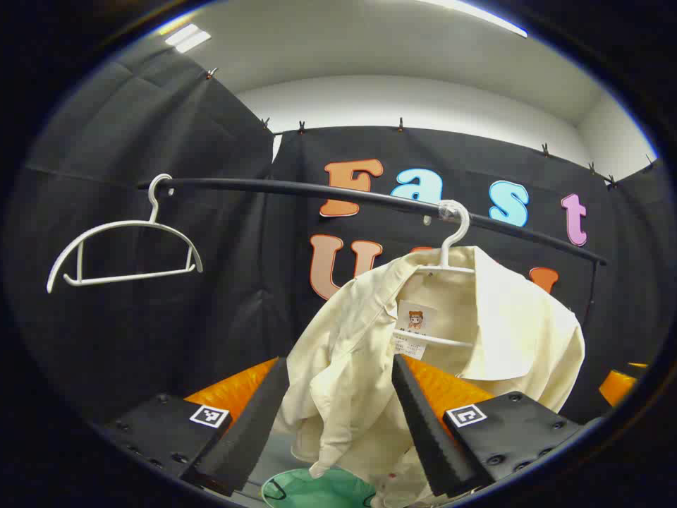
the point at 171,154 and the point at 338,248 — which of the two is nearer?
the point at 171,154

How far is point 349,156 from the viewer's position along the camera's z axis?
3.251 ft

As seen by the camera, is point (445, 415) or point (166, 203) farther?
point (166, 203)

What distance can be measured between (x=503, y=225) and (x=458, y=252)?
0.091 metres

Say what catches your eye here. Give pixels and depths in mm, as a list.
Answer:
- cream cotton shirt (447, 332): 252 mm

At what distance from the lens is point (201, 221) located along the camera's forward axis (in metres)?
0.740

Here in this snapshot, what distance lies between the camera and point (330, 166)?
1008 millimetres

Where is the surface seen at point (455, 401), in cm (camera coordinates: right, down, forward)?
(5.2, 7.4, 6.9)

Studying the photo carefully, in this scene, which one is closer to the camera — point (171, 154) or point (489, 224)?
point (489, 224)

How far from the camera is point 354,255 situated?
0.914 meters

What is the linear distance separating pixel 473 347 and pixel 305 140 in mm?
1269

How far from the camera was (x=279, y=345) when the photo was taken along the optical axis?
106.6 centimetres

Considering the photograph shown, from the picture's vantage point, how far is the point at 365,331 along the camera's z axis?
270 mm

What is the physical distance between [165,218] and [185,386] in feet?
2.514

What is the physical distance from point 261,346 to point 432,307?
41.74 inches

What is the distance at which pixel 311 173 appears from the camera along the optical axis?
104.0 centimetres

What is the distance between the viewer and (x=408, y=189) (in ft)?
2.872

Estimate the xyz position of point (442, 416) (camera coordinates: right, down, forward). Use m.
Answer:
(0.042, 0.074, 0.061)
